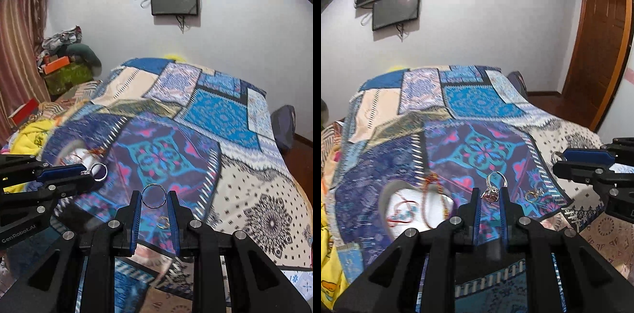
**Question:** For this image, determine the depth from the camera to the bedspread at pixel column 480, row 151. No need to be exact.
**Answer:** approx. 10 inches

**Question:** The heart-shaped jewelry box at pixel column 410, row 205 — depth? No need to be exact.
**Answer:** approx. 7 inches

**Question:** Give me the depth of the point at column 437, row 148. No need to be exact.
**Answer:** approx. 10 inches

